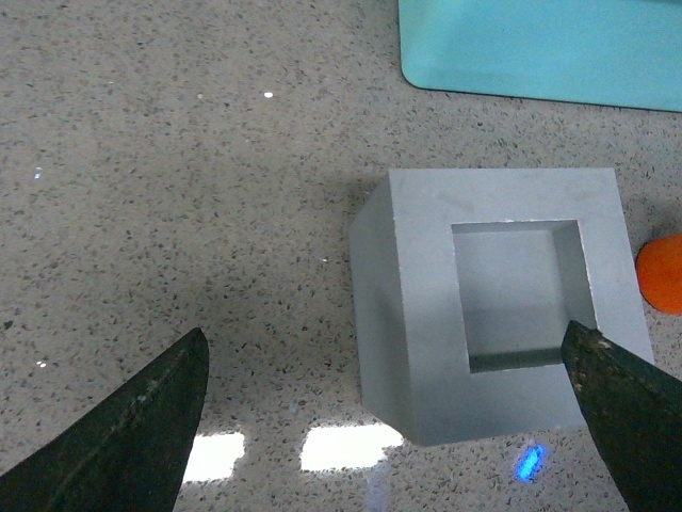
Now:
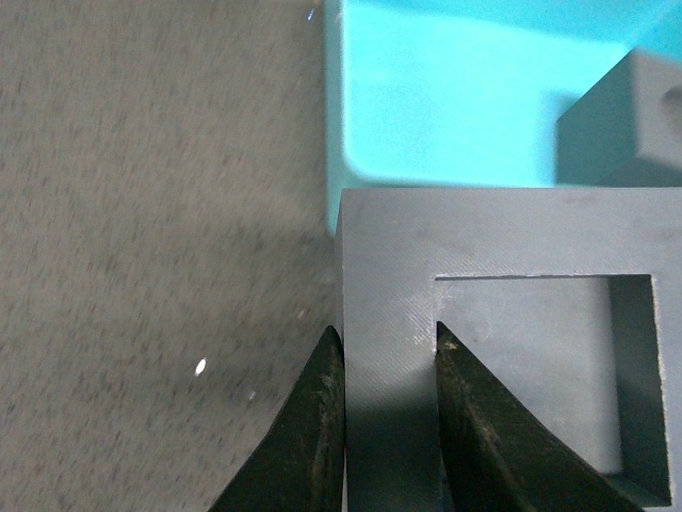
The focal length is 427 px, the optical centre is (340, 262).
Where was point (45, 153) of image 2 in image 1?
out of view
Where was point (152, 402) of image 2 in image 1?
[213, 260]
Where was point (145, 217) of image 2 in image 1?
[188, 54]
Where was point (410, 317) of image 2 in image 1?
moved
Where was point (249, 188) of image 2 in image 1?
[307, 24]
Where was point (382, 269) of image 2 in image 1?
moved
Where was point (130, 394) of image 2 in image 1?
[188, 250]
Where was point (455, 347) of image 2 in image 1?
on the gripper
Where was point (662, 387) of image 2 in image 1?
moved
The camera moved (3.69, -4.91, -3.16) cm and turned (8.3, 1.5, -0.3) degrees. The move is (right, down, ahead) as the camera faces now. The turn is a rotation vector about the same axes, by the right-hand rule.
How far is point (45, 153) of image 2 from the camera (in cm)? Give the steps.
In image 1: out of view, so can't triangulate
Depth ≈ 27.0 cm
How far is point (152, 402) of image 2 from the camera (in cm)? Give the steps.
In image 1: (213, 260)
Lens distortion: small
Corrected for the turn = (213, 260) rotated by (-8.3, -1.5, 0.3) degrees = (199, 322)
Parallax in y = 322 - 402 = -80 px
Pixels from centre = 322 - 262 = 60 px
Depth = (focal length × move down - pixels from centre × move ahead) / parallax = (427 × (-4.91) - 60 × (-3.16)) / (-80) = (-2096.57 - (-189.6)) / (-80) = -1906.97 / (-80) = 23.8 cm
